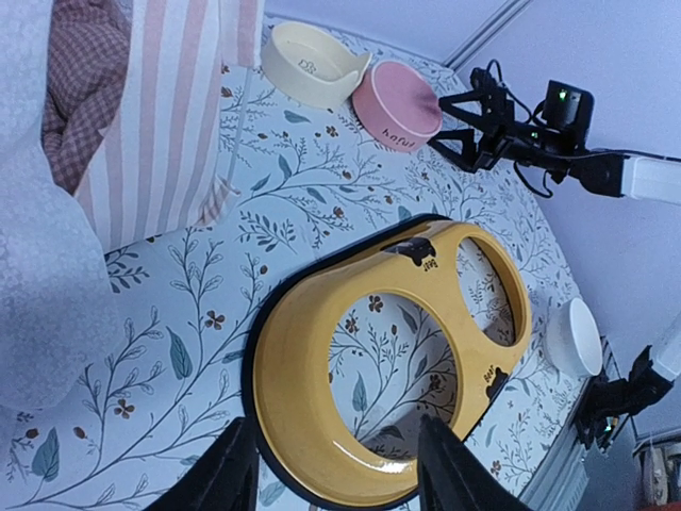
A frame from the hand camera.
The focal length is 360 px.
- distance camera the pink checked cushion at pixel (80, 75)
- roughly 18.4 cm
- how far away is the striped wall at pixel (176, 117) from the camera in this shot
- roughly 15.8 cm
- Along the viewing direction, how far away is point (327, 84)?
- roughly 37.0 cm
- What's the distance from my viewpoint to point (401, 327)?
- roughly 32.6 cm
